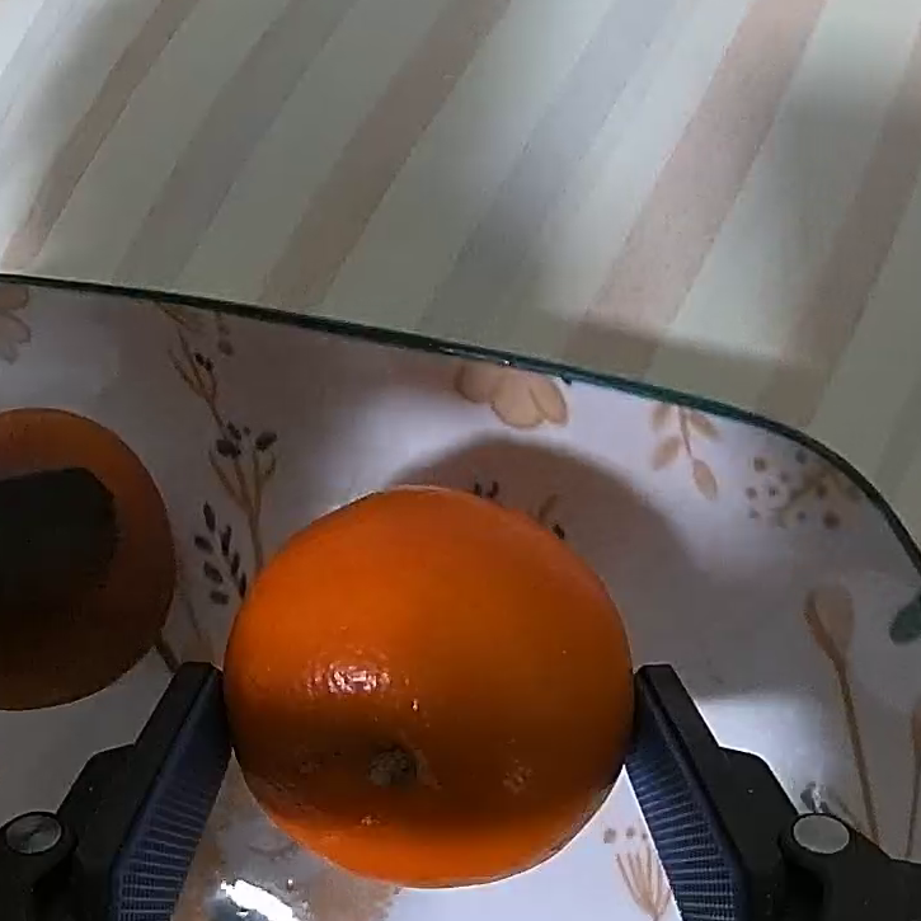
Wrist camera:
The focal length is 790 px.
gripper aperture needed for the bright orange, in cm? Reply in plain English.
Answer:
I'd say 5.5 centimetres.
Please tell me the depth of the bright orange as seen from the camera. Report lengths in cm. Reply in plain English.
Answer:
It's 9.3 centimetres away.
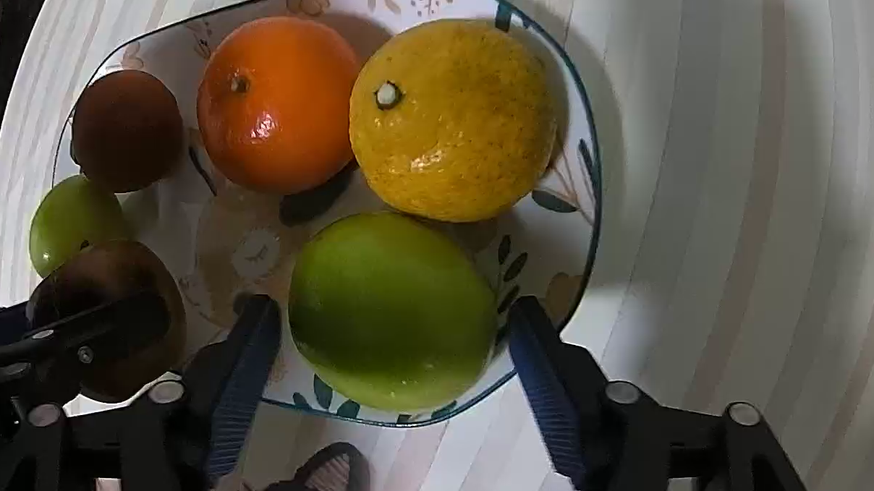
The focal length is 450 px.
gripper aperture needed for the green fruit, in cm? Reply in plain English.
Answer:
I'd say 5.6 centimetres.
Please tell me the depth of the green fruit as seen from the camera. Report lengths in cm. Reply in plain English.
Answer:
It's 10.1 centimetres away.
